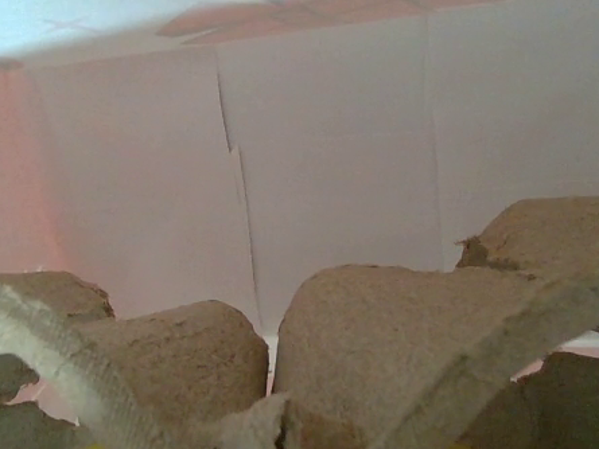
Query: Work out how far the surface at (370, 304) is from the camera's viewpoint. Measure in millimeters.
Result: roughly 77 mm
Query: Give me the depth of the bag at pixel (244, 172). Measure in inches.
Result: roughly 7.0 in
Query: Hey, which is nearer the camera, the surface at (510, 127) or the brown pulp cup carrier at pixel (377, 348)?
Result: the brown pulp cup carrier at pixel (377, 348)
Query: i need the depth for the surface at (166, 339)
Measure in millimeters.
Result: roughly 74 mm
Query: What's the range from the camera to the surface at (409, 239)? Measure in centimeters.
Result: roughly 17.6 cm
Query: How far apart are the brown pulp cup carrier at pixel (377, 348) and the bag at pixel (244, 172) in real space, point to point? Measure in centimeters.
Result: roughly 11.9 cm
